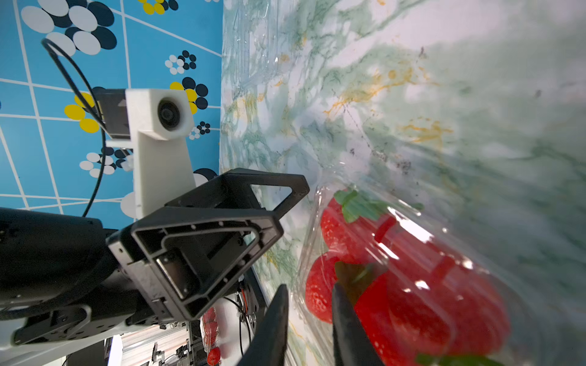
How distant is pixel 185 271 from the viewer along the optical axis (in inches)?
4.98

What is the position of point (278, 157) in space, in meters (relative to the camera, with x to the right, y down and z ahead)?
(-0.029, -0.023, 0.227)

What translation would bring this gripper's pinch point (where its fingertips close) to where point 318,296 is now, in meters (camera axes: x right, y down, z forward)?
(0.008, 0.014, 0.026)

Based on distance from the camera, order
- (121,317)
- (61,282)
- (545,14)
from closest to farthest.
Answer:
(545,14)
(61,282)
(121,317)

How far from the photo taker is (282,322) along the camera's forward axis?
0.238ft

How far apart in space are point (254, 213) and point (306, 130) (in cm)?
9.3

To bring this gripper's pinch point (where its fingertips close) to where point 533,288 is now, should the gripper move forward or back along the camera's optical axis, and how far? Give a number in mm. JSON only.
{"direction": "back", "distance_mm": 23}

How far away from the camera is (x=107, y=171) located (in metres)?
0.468

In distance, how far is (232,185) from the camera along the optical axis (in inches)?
7.45

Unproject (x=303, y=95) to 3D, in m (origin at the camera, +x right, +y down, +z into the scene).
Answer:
(-0.001, -0.070, 0.183)

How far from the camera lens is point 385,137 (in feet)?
0.389

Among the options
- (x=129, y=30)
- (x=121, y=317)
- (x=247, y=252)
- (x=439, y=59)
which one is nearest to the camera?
(x=439, y=59)

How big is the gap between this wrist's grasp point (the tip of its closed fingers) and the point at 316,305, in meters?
0.035

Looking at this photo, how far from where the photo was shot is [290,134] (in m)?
0.204

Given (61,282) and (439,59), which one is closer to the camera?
(439,59)

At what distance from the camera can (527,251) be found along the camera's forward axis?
0.241 feet

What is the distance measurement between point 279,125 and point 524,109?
186 millimetres

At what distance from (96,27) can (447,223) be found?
23.72 inches

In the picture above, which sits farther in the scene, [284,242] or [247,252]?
[284,242]

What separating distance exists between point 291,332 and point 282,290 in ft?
0.543

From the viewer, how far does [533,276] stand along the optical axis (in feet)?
0.237

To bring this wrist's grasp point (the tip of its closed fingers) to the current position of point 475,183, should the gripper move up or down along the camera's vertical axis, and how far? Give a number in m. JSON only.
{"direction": "up", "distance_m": 0.049}

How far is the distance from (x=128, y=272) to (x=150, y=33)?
0.484 metres

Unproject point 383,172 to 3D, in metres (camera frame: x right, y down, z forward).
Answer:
(0.047, -0.004, 0.120)

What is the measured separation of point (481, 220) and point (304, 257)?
135 millimetres

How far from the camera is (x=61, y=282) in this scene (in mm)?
143

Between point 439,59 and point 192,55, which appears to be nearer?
point 439,59
